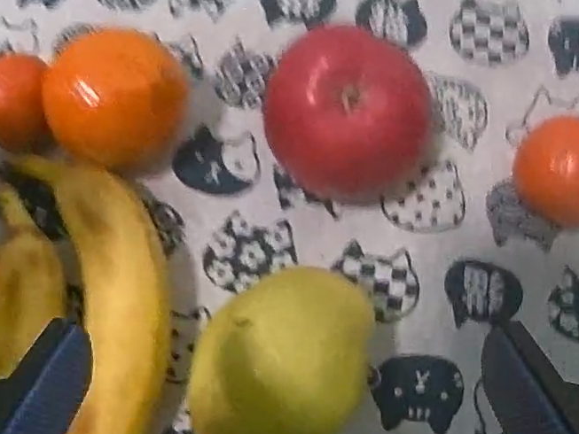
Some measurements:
Within the camera frame, is the red apple seen at 347,112 situated up or down from the green pear seen at 277,379?
up

Is the width of the red apple seen at 347,112 under 20cm?
Yes.

